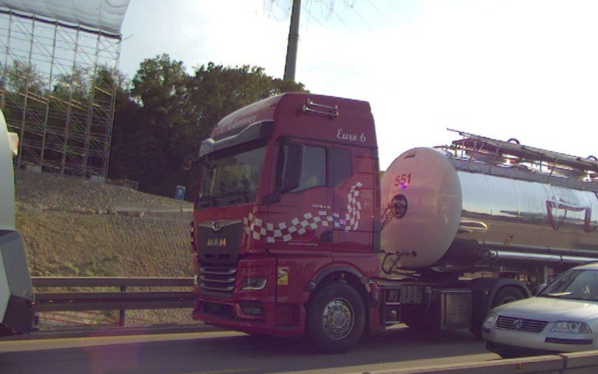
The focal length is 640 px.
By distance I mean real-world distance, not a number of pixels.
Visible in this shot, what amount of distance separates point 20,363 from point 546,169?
422 inches

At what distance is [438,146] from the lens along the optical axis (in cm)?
1202

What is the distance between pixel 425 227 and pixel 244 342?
12.8 ft

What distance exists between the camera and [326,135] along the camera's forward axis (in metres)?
9.74

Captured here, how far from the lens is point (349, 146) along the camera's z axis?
10033 mm

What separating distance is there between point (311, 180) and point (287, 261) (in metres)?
1.25

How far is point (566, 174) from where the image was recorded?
47.2 feet

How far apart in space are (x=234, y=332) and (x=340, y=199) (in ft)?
9.88

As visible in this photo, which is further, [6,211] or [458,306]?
[458,306]

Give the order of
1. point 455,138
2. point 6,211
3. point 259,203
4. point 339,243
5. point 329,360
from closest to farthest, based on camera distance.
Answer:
point 6,211 → point 329,360 → point 259,203 → point 339,243 → point 455,138

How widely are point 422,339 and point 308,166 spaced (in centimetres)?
347

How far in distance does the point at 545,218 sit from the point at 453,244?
2.27 m

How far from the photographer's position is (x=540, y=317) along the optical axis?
8479 mm

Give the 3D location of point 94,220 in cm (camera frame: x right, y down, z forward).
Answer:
(-2166, 335, 6737)

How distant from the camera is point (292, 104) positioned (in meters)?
9.53

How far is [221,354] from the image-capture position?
342 inches

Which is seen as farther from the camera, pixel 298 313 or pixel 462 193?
pixel 462 193

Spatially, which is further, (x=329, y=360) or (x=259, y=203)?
(x=259, y=203)

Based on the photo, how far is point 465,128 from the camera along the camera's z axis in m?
11.6

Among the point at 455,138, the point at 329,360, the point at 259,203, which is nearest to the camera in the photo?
the point at 329,360

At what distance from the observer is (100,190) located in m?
77.3

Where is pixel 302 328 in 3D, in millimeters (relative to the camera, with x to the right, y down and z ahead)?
(60, 1994, 9303)

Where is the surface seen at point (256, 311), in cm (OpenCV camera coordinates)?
(-60, 167, 891)
